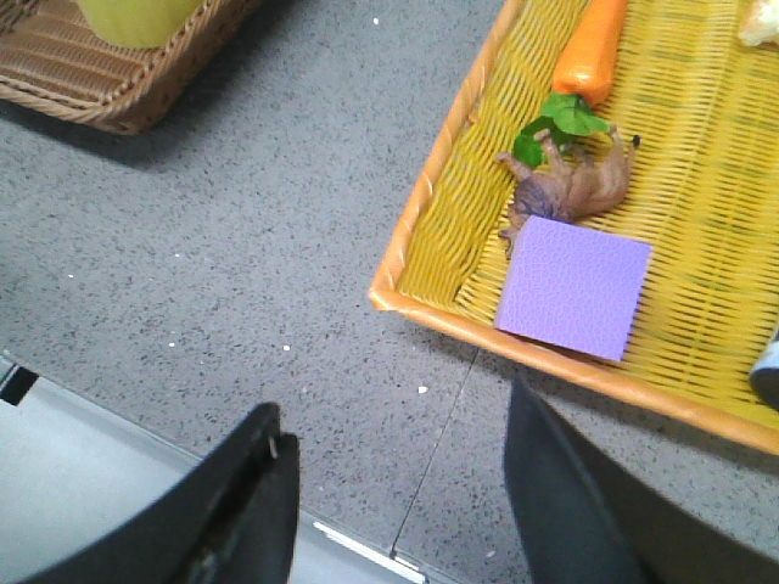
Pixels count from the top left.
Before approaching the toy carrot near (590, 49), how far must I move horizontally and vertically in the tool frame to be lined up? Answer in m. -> right by 0.135, up by 0.072
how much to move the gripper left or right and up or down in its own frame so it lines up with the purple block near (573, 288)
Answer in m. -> right by 0.088, down by 0.038
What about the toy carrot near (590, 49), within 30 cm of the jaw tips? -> No
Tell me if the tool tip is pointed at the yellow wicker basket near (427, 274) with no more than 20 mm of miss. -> No
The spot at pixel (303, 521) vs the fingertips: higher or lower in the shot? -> Lower
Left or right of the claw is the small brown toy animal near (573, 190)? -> right
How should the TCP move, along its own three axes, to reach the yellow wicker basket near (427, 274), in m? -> right by 0.019, down by 0.047, forward by 0.223
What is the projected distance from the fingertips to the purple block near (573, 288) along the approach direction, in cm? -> 17.8
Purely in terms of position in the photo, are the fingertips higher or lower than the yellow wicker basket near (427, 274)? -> Lower
